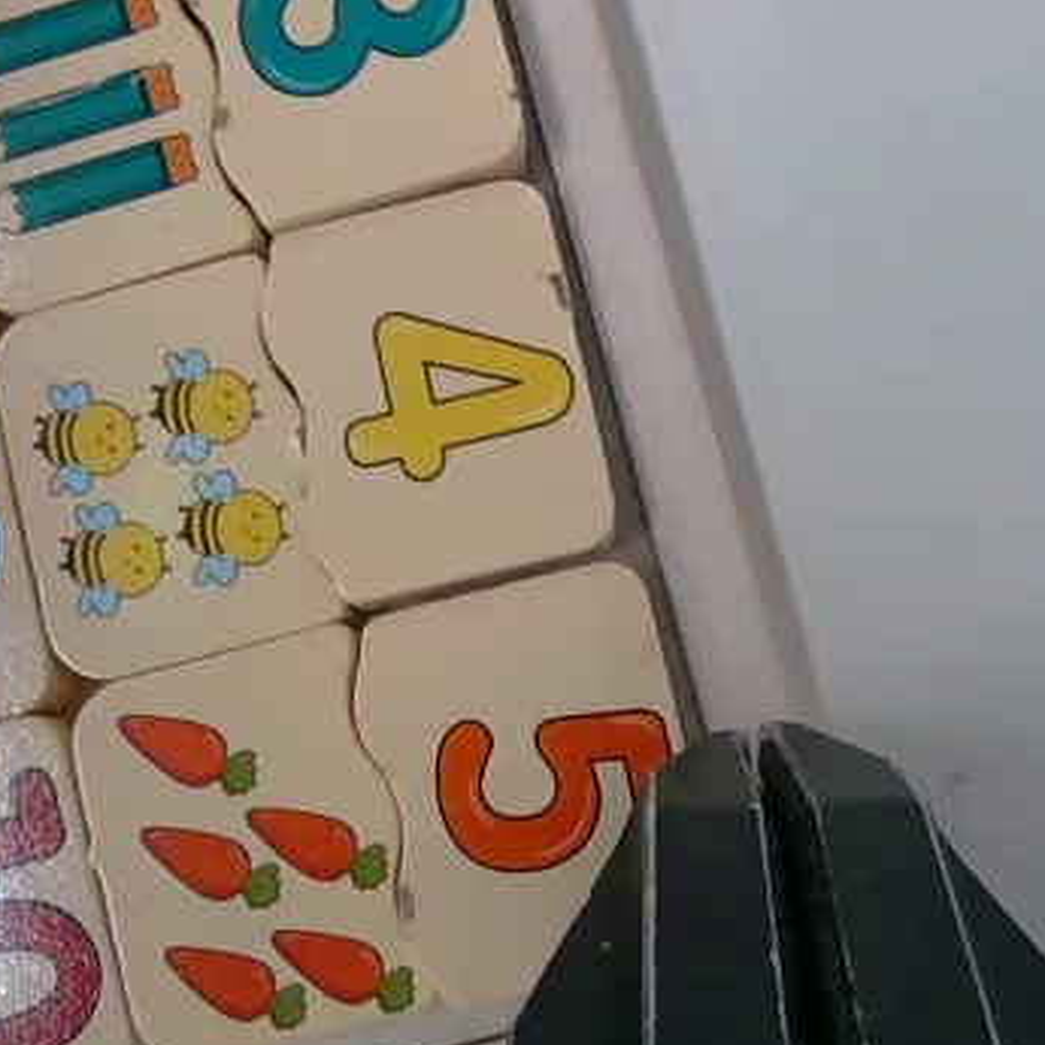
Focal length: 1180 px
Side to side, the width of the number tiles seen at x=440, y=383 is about three centimetres.
